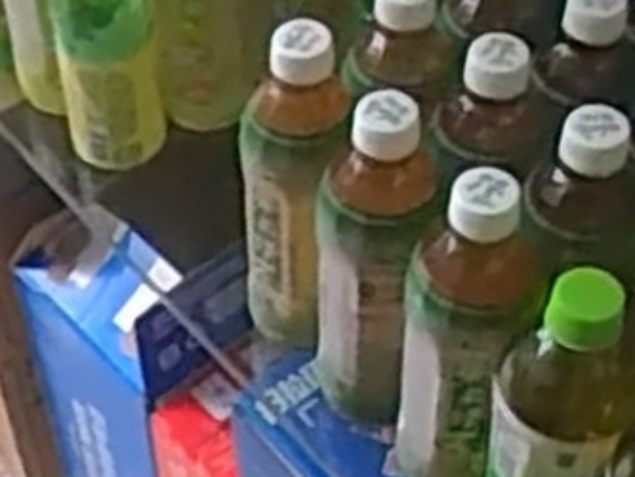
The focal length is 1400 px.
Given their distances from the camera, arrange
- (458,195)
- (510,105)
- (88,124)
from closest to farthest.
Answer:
(458,195) → (510,105) → (88,124)

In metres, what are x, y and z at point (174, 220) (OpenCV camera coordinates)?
(-0.111, -0.014, 1.083)

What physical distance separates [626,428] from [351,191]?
0.190 m

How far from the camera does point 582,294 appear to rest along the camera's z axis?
1.941 feet

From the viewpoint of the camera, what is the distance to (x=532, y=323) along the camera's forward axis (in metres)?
0.623

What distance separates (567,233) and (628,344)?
6.0cm

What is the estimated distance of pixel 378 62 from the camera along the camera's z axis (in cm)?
74.1

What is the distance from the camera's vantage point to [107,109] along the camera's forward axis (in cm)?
88.5

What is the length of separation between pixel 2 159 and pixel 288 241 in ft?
1.268

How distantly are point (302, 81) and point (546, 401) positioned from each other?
0.649ft

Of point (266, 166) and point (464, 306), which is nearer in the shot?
point (464, 306)

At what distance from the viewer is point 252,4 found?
939 mm

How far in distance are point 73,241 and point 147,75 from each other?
0.252m

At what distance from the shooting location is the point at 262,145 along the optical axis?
0.706 m

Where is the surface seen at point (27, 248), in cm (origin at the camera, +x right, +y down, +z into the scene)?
(-22.8, 0.8, 109.9)

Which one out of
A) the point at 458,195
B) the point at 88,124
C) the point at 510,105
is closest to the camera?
the point at 458,195

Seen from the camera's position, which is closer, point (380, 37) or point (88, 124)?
point (380, 37)

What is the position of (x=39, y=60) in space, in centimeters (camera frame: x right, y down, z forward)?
(-18.5, -11.8, 92.5)

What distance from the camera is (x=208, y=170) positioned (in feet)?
3.455

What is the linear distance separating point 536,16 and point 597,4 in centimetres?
8.5

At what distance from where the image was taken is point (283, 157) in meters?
0.702

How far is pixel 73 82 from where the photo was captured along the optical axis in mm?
885

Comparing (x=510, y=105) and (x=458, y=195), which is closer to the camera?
(x=458, y=195)
